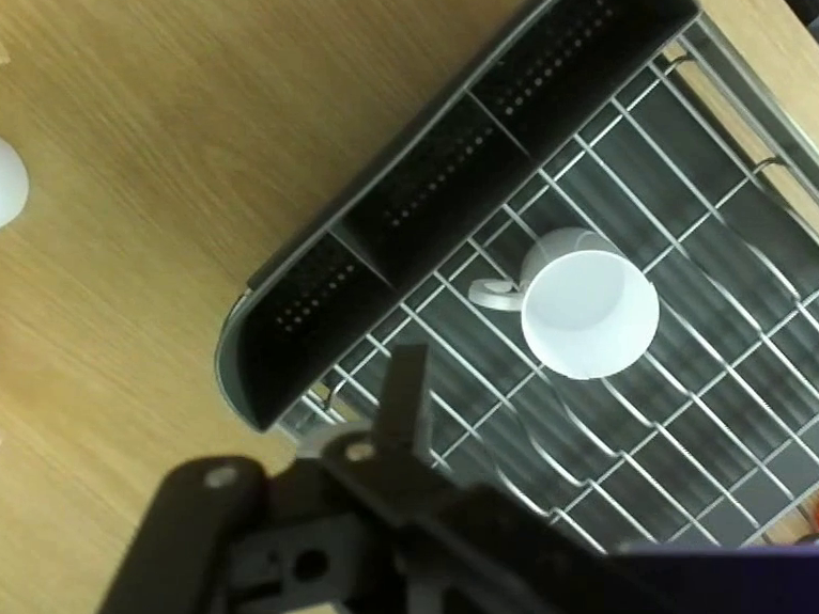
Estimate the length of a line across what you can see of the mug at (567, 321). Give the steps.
Actual size ≈ 7.3 cm
Edge pixels: (536, 357), (626, 258)
Size in the image = √((626 - 536)² + (357 - 258)²) = 134 px
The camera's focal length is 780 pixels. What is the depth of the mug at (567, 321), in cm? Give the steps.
Distance from the camera = focal length × actual size / size in the image = 780 × 7.3 / 134 = 42.5 cm
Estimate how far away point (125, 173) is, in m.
0.511
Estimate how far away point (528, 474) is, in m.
0.557
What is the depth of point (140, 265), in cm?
52.9
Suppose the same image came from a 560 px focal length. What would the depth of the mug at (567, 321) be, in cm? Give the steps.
Distance from the camera = focal length × actual size / size in the image = 560 × 7.3 / 134 = 30.5 cm
